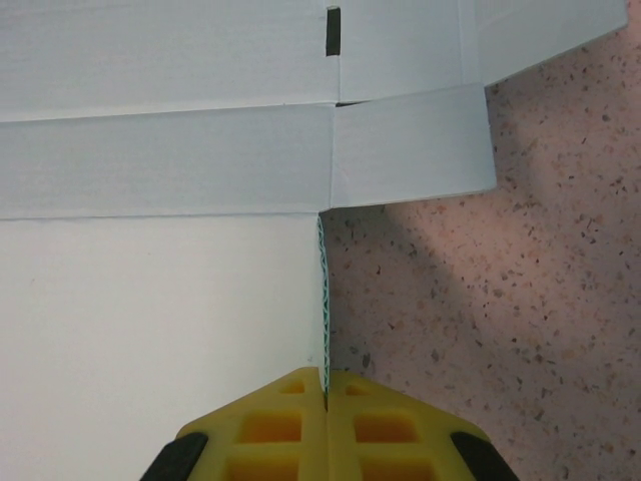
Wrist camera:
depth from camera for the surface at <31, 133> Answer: about 0.155 metres
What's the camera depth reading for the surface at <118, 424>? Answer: about 0.139 metres
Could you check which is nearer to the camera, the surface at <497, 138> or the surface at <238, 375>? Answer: the surface at <238, 375>
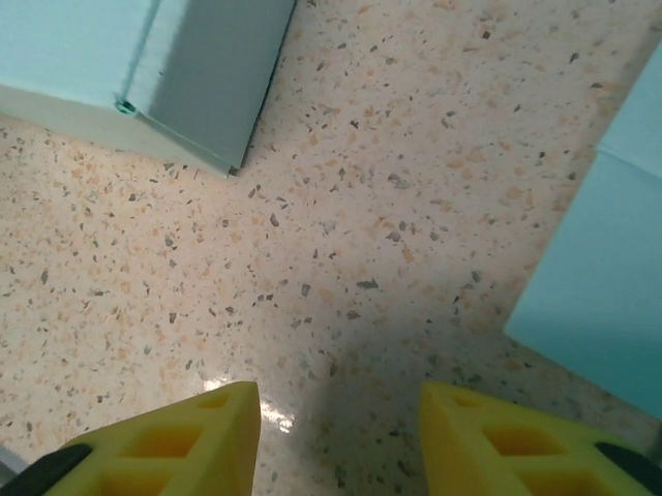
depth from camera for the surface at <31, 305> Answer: about 0.151 metres
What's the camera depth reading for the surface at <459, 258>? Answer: about 0.100 metres
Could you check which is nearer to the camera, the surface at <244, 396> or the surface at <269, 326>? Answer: the surface at <244, 396>
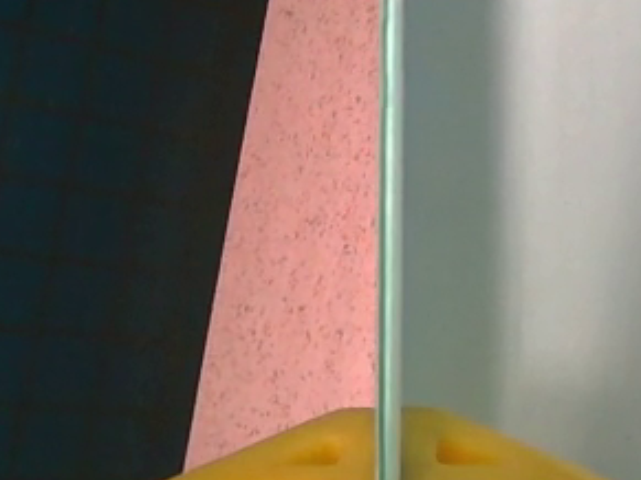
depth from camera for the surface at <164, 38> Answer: about 0.466 metres
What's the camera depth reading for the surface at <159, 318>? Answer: about 0.480 metres
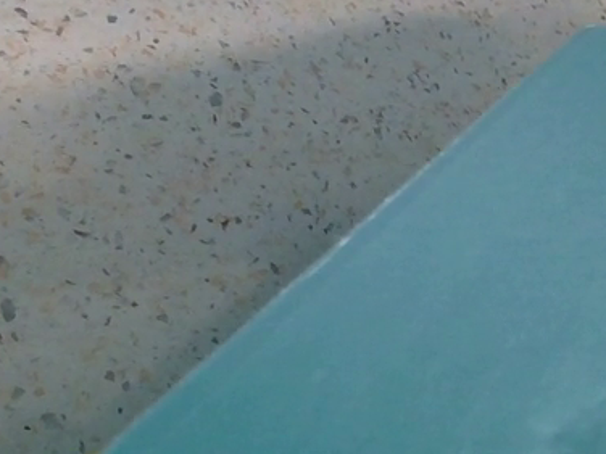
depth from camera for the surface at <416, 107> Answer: about 0.218 metres
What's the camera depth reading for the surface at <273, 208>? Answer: about 0.183 metres
